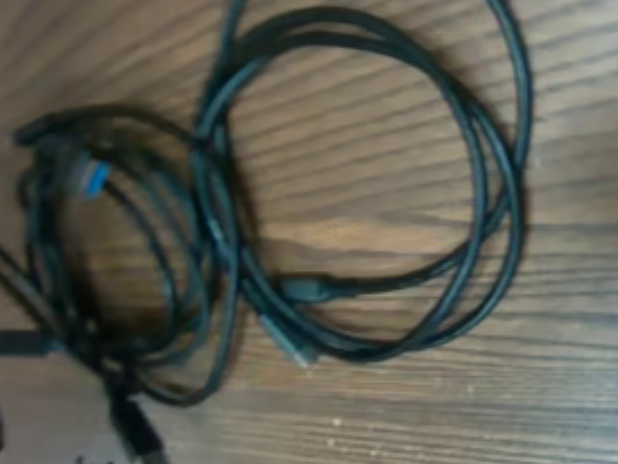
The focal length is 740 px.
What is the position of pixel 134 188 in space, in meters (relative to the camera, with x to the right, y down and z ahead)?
(-0.074, -0.018, 0.337)

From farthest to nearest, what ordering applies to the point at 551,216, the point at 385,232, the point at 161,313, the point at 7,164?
the point at 7,164 > the point at 161,313 > the point at 385,232 > the point at 551,216

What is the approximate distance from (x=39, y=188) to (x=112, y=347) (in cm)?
7.8

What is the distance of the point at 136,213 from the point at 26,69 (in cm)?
9.1

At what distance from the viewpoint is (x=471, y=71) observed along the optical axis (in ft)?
0.778

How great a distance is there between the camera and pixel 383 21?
0.244 meters

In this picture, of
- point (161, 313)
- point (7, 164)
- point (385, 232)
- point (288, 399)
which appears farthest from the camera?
point (7, 164)

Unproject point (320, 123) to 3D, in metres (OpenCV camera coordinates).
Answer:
(0.005, -0.040, 0.275)

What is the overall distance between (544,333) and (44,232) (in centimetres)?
23.7

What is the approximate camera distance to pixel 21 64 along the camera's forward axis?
359 millimetres

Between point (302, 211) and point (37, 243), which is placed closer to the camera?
point (302, 211)

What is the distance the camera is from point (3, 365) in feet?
1.390

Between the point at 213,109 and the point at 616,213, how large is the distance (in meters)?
0.154

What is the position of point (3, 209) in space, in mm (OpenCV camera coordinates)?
(-148, -11, 391)

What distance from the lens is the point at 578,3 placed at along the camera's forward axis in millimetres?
213

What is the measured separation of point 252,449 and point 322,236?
0.364ft

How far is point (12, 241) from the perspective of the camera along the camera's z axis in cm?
39.3

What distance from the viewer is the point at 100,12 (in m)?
0.325

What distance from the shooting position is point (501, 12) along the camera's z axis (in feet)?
0.735

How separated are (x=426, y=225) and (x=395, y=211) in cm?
1.3

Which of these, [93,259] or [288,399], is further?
[93,259]

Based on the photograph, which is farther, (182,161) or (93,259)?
(93,259)

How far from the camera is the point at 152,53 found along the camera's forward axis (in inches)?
12.33
